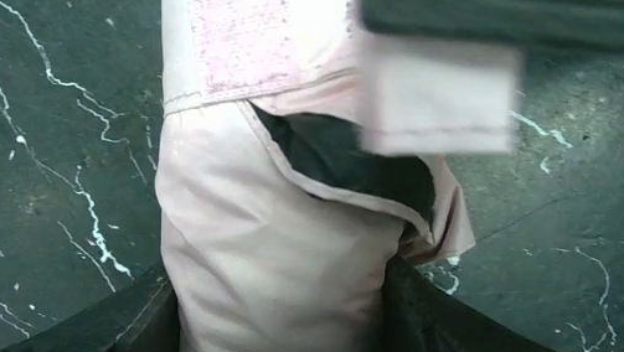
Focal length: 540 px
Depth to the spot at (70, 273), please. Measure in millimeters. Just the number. 156
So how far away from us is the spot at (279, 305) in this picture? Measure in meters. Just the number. 0.098
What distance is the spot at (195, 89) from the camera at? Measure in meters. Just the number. 0.095
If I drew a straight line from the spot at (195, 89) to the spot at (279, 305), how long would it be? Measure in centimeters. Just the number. 4.2
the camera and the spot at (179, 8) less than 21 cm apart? yes
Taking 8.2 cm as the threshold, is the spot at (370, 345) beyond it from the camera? yes
